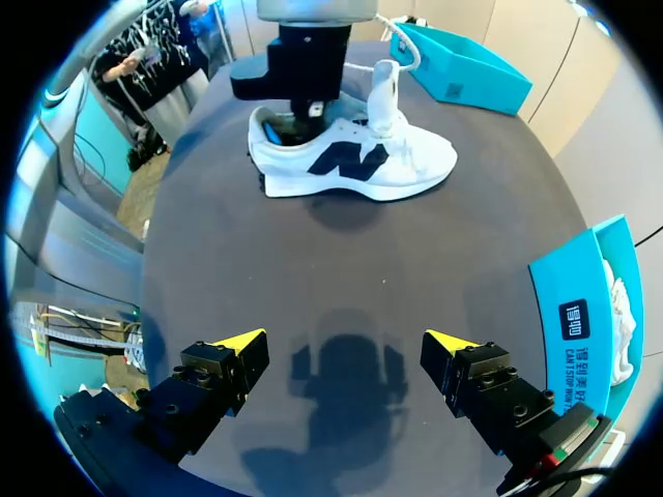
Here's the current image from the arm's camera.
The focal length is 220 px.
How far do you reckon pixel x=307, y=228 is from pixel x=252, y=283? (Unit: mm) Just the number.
100
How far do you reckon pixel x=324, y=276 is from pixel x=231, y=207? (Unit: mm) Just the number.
181
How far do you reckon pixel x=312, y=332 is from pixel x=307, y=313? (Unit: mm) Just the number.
24
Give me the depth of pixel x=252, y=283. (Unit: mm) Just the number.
255
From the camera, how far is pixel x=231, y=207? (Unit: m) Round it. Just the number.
0.29
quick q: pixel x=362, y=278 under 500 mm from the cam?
yep
